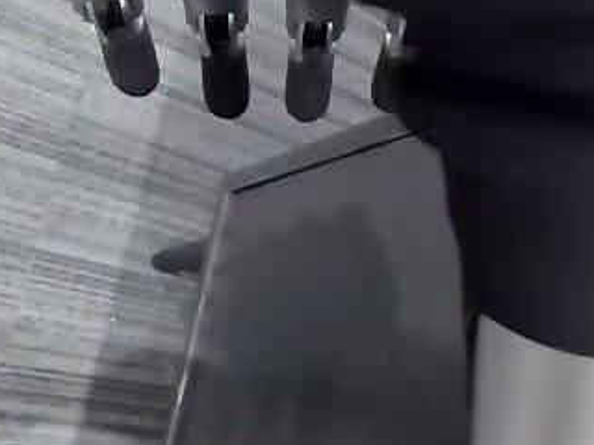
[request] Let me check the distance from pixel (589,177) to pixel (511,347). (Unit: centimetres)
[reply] 2.8 cm
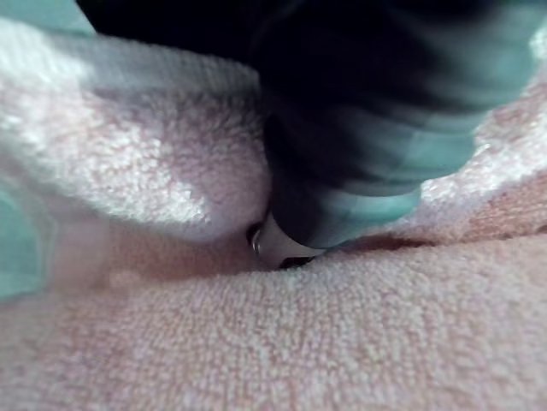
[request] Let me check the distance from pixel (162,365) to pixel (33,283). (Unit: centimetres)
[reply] 9.9 cm
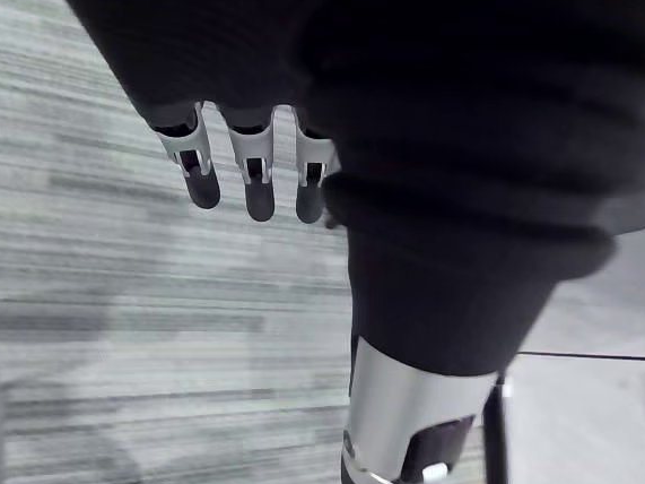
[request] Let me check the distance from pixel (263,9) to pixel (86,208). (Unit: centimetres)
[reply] 58.8 cm
